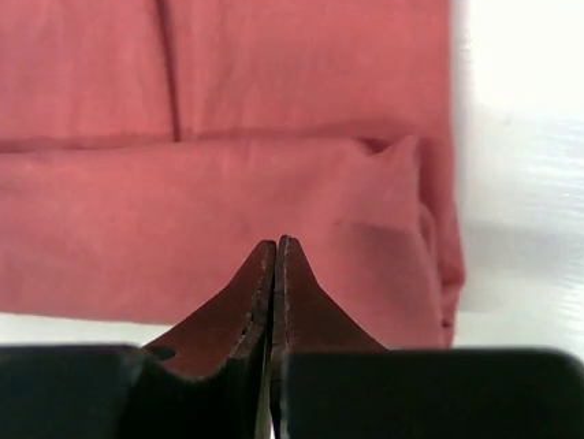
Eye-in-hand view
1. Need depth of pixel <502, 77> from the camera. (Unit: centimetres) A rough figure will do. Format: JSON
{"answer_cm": 18}
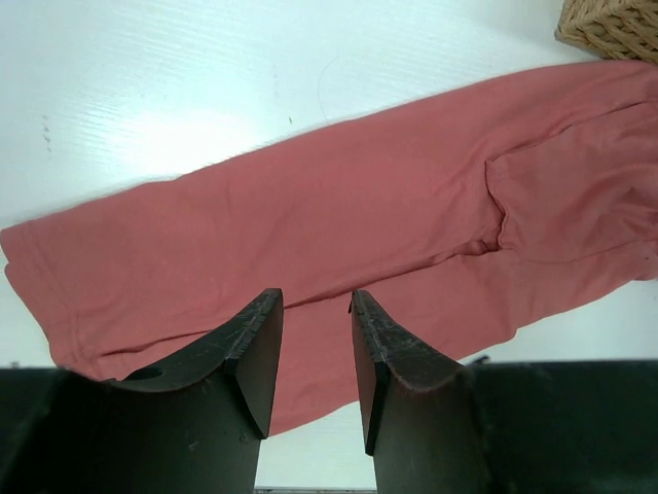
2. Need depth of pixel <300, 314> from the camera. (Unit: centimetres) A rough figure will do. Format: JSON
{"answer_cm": 35}
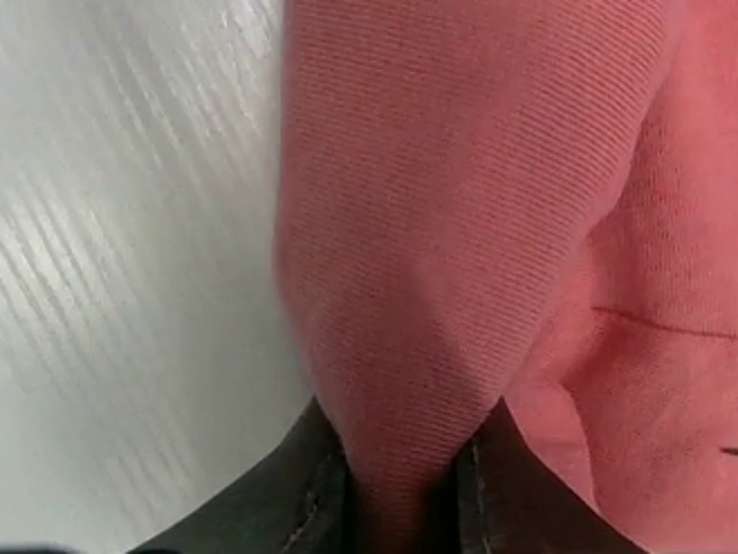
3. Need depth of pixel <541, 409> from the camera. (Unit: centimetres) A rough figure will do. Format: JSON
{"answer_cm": 15}
